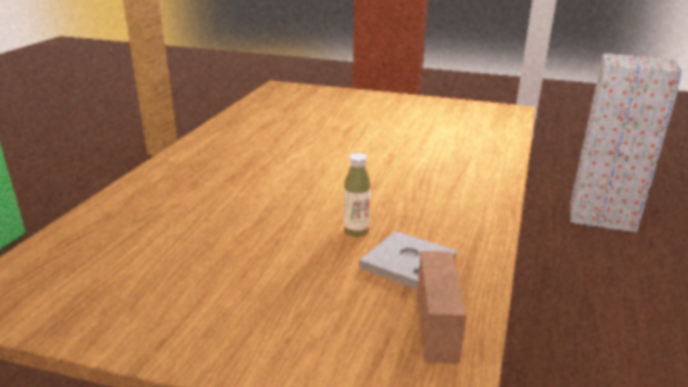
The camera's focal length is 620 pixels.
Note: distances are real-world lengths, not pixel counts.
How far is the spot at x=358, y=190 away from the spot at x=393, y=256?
14 centimetres

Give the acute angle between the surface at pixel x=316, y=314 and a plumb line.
90 deg

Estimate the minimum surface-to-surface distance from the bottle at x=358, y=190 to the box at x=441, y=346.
20 centimetres

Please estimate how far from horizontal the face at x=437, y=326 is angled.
90 deg

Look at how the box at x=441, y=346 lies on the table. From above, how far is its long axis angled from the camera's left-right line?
88 deg

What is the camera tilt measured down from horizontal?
25 deg

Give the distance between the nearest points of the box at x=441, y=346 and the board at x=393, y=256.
1 centimetre

